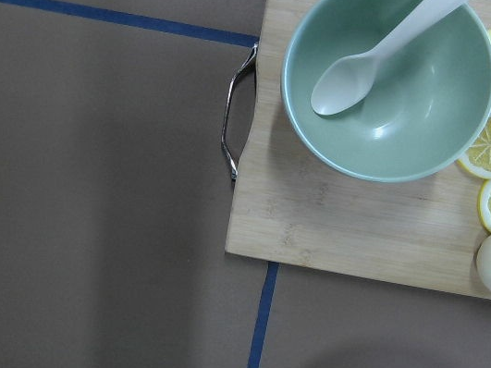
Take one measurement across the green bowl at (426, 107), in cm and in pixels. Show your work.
Physical span ≈ 13.7 cm
Edge pixels: (303, 18), (473, 139)
Span in the image = sqrt((473 - 303)^2 + (139 - 18)^2) = 209 px
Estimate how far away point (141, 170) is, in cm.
36.8
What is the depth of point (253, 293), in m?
0.369
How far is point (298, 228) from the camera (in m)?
0.357
